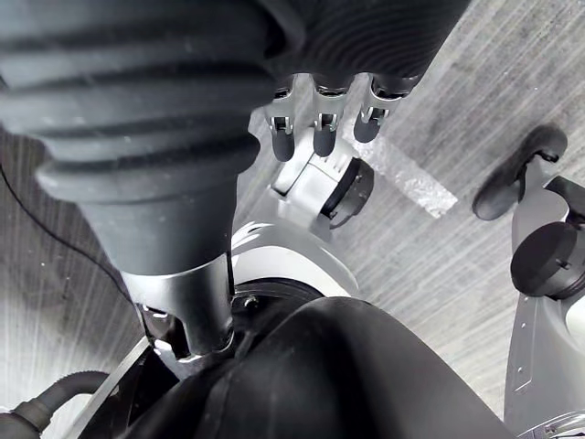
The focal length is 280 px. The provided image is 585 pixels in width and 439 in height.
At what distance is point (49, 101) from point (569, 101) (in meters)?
0.702

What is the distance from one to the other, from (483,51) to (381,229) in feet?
1.202

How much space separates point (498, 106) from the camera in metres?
0.494

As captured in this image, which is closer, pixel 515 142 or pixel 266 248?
pixel 266 248

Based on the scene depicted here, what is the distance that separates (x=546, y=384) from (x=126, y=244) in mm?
368

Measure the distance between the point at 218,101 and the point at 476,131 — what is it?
61.9 cm

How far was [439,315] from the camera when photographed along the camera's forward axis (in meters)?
0.712

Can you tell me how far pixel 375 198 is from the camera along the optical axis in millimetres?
620

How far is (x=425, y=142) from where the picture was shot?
21.49 inches

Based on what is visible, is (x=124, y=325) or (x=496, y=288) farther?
(x=124, y=325)

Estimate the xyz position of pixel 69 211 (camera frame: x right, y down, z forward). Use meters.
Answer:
(-0.654, -0.055, 0.843)

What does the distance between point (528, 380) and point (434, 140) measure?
0.424m

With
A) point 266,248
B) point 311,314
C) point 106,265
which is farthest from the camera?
point 106,265

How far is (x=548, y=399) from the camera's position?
245mm

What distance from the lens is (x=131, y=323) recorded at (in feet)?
3.373

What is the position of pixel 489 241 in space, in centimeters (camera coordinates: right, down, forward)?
(44.1, 2.6, 60.0)

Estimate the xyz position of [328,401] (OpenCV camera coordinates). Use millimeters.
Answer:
(13, 50, 80)

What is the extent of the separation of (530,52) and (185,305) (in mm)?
654

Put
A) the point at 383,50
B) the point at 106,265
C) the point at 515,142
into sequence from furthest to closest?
1. the point at 106,265
2. the point at 515,142
3. the point at 383,50

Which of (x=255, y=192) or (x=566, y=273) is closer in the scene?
(x=566, y=273)

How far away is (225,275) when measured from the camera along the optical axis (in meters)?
0.074

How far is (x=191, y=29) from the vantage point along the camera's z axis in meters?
0.040

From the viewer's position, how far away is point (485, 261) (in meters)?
0.621
